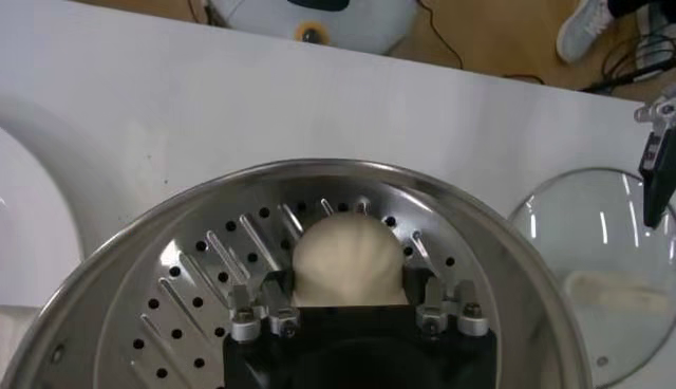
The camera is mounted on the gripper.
Of the bun at (349, 259) and the surface at (251, 179), the one farther from the camera is the bun at (349, 259).
Along the camera's viewing axis, the perforated tray at (212, 264) is 22 centimeters out.
The estimated depth of the surface at (216, 320) from the camera is 24 centimeters.
The extra depth of the surface at (605, 336) over the surface at (346, 259) is 20 centimeters.
The scene depth at the surface at (551, 265) is 44 centimeters.
The depth of the surface at (537, 144) is 42 centimeters.
The surface at (143, 271) is at a depth of 21 centimeters.
